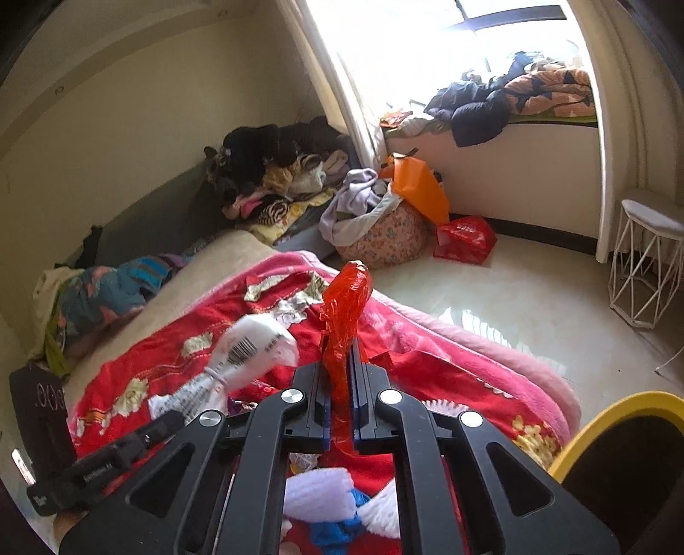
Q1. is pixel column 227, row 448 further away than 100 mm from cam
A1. Nope

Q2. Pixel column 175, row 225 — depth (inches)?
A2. Around 70 in

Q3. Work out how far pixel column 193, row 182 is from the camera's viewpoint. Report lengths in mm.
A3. Around 1813 mm

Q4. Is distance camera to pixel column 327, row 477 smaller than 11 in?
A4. Yep

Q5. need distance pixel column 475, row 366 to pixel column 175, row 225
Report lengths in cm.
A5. Around 219 cm

